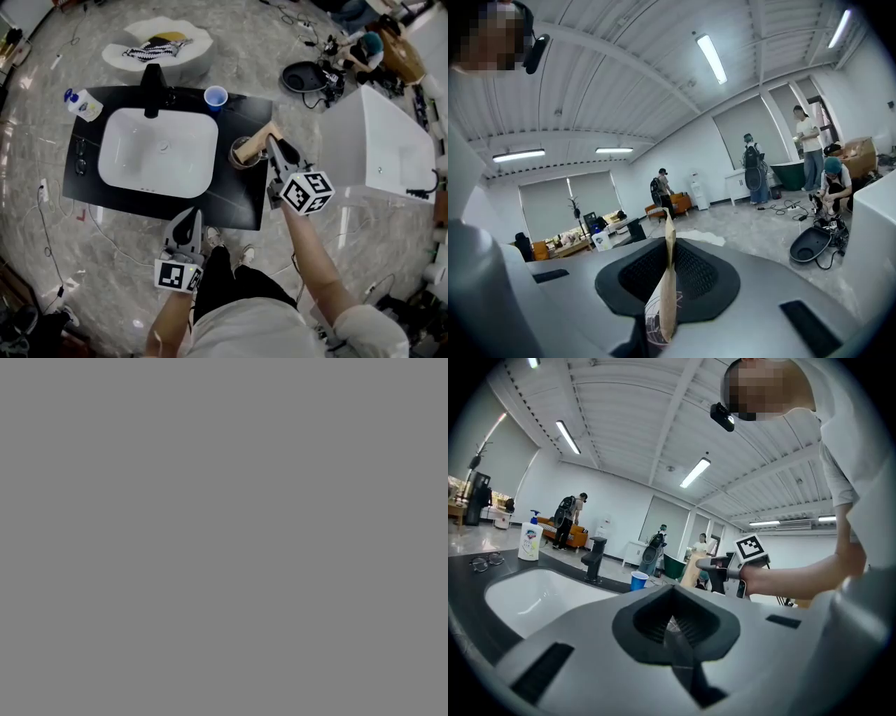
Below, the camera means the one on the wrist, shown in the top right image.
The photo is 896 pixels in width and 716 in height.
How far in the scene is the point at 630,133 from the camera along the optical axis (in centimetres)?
308.6

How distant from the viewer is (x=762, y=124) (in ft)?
7.783

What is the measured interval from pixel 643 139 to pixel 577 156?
224.2 centimetres

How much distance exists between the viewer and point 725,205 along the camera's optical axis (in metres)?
2.852

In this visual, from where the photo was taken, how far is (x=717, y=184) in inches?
126.55

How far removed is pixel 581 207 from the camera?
3.205 m

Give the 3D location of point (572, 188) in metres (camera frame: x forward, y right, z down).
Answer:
(3.167, -3.497, 0.290)

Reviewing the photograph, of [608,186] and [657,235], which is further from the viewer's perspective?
[608,186]

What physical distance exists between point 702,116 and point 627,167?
12.440 ft

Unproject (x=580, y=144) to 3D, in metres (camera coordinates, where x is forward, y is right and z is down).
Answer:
(2.510, -2.515, -0.975)

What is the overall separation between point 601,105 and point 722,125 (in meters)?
3.081

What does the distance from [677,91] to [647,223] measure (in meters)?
3.977

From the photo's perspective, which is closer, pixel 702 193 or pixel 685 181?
pixel 702 193

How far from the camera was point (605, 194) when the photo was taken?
4019 millimetres

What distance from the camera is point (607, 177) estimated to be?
4262 mm

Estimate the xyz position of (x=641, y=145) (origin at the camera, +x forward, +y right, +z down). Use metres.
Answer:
(4.279, -1.201, -1.345)

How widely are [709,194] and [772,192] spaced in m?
1.776

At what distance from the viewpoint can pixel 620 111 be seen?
2120 millimetres

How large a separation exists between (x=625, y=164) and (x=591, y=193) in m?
1.980

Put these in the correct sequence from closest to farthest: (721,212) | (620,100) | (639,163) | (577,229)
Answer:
(620,100), (721,212), (577,229), (639,163)

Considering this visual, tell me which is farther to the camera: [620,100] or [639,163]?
[639,163]

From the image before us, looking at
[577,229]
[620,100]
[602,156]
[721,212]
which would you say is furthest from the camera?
[602,156]

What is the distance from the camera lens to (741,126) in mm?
2700
